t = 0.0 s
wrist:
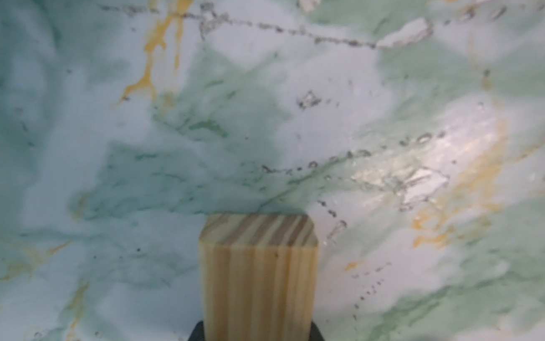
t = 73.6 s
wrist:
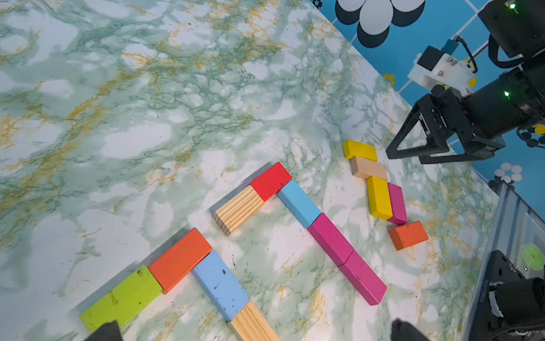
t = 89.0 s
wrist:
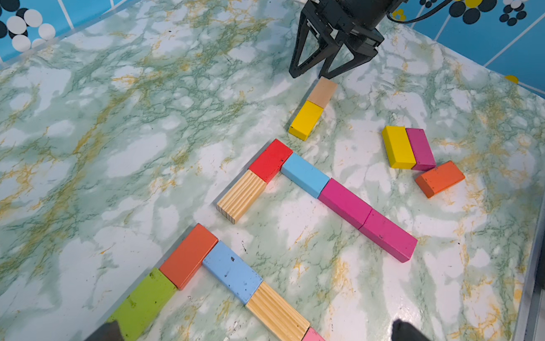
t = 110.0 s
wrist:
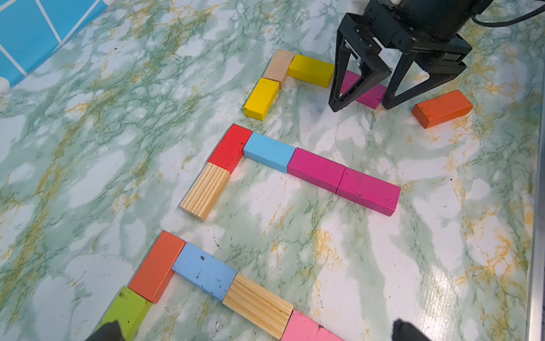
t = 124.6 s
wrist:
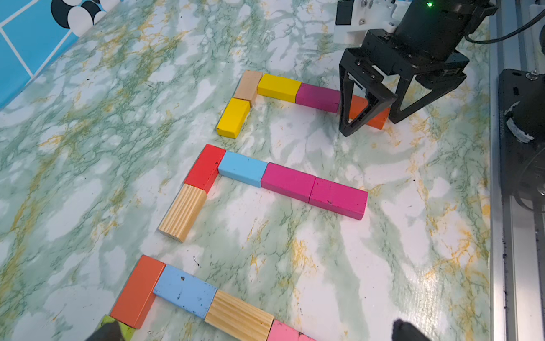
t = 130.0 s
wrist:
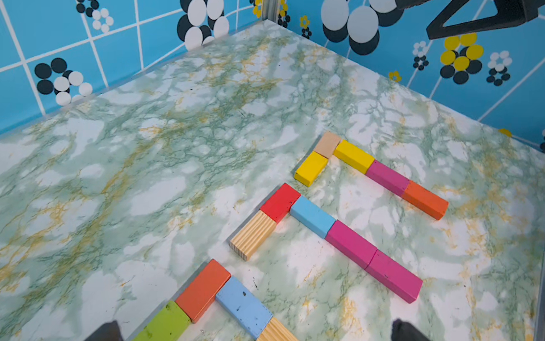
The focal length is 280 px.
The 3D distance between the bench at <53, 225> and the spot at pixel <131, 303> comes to 5.8 in.
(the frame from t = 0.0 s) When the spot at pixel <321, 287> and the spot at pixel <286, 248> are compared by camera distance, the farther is the spot at pixel <321, 287>.
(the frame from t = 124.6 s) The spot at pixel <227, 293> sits 10.6 in from the camera.
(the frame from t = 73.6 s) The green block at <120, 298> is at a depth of 9.1 in.
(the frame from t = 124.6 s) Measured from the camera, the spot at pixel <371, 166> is 14.3 in away.
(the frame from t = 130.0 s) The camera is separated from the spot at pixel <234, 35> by 28.1 in.
